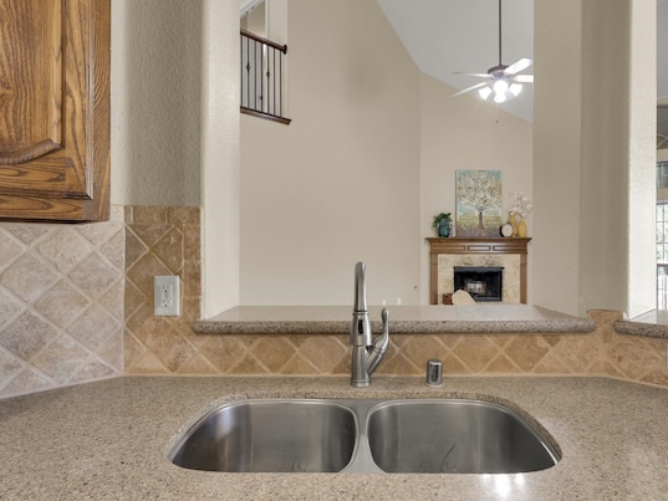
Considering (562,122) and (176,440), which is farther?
(562,122)

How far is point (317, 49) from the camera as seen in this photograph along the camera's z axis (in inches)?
205

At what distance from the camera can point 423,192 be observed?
703cm

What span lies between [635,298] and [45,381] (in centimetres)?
168

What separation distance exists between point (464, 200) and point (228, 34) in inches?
239

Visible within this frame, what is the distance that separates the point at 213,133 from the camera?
54.9 inches

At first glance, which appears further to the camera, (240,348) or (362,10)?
(362,10)

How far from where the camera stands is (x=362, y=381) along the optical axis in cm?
121

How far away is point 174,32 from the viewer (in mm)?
1357

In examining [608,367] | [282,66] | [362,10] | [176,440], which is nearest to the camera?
[176,440]

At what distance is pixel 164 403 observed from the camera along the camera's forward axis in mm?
1108

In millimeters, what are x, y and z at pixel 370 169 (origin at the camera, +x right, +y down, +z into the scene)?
(497, -1103, 6003)

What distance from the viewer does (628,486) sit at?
27.1 inches

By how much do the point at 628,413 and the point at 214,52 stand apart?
150 cm

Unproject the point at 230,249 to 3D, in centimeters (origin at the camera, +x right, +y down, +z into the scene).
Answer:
(-35, 0, 154)

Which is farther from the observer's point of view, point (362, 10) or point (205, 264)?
point (362, 10)

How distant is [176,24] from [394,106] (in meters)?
5.53

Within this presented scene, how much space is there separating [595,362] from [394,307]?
0.65 m

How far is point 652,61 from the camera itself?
4.20 ft

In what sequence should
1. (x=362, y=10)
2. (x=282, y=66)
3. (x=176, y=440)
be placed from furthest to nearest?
1. (x=362, y=10)
2. (x=282, y=66)
3. (x=176, y=440)

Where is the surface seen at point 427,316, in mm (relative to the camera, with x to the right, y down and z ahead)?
(297, 209, 1383)

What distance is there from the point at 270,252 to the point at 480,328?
3.64 metres

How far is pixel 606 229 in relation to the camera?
129cm
